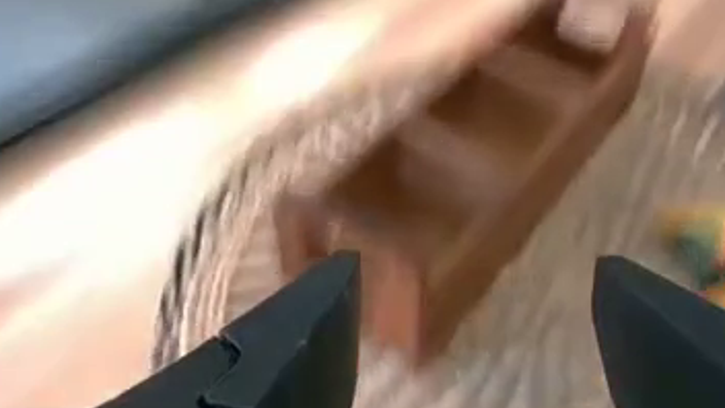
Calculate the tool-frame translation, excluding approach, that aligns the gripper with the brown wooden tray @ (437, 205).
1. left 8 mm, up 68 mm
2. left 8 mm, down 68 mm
2
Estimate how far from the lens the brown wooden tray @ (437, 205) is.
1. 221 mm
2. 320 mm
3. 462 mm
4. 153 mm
2
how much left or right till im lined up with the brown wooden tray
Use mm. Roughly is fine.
left 8 mm
